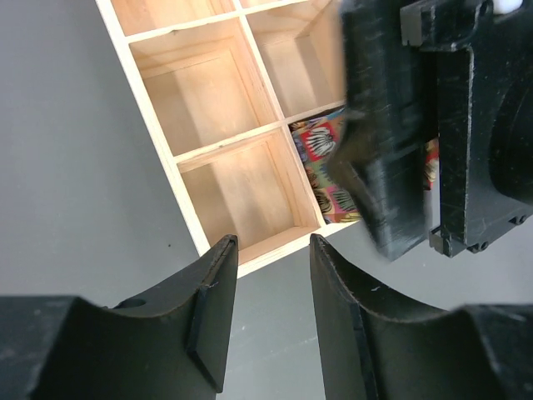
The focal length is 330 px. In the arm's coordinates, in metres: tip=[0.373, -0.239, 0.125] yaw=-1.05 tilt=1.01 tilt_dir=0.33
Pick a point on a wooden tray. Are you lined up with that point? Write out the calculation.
Wooden tray: at (222, 72)
Spot straight below the gripper: (233, 240)
Offset right in the image ≈ -0.012 m
Offset up in the image ≈ 0.128 m
Image right, in the arm's axes = (cos(yaw), sin(yaw)) = (cos(-1.05), sin(-1.05)) = (0.498, -0.867)
Image up, in the arm's axes = (-sin(yaw), cos(yaw)) = (0.867, 0.498)
Move = offset right × image right + offset up × image up = -0.012 × (0.498, -0.867) + 0.128 × (0.867, 0.498) = (0.105, 0.074) m
New position = tip + move = (0.373, -0.239) + (0.105, 0.074) = (0.478, -0.165) m
Length of the move = √(0.105² + 0.074²) = 0.128 m
Lined up (within 0.02 m)? 0.128 ≥ 0.02, so no
